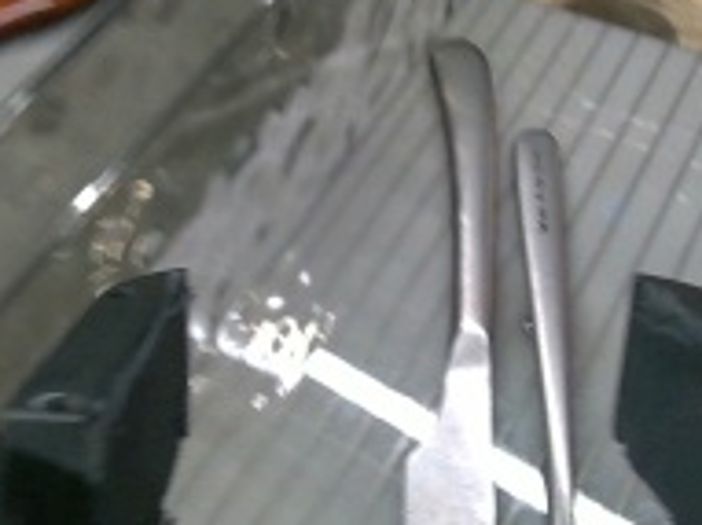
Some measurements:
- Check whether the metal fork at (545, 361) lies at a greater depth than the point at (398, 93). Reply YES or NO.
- NO
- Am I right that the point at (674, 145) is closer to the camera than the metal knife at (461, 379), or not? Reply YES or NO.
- NO
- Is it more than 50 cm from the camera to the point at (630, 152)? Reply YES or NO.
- NO
